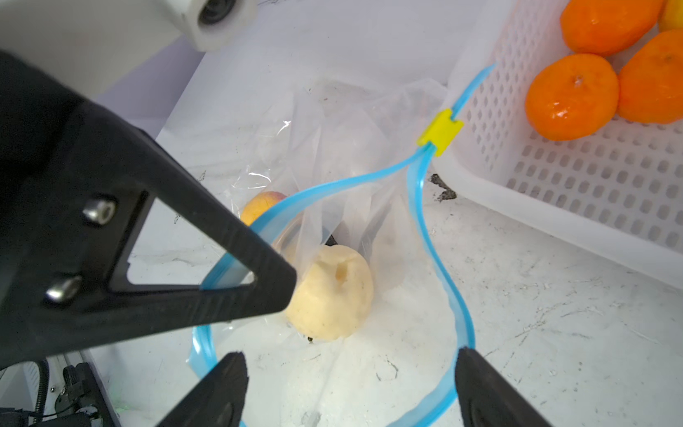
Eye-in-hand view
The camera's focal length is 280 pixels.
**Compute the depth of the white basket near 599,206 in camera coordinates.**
Estimated at 21.1 centimetres.

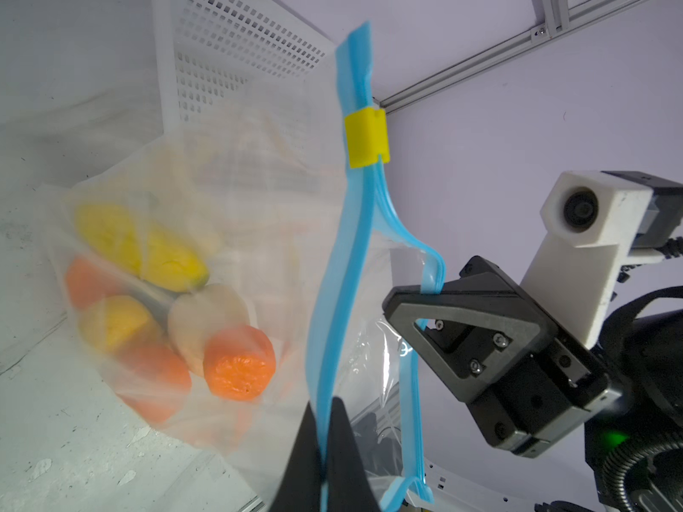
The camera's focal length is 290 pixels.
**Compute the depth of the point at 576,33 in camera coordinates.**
Estimated at 57.3 centimetres.

